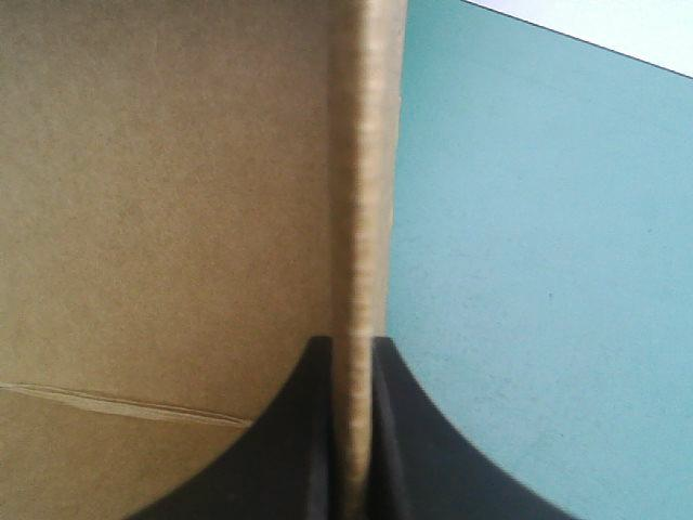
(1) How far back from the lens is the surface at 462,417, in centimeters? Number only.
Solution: 34.5
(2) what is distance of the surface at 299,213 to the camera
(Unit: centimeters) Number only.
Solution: 15.0
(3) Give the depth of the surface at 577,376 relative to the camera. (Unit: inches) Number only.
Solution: 13.8
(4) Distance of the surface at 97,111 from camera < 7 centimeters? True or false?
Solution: false
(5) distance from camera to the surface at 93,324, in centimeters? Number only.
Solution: 16.8
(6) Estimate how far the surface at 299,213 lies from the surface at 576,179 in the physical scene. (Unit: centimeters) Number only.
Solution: 31.3
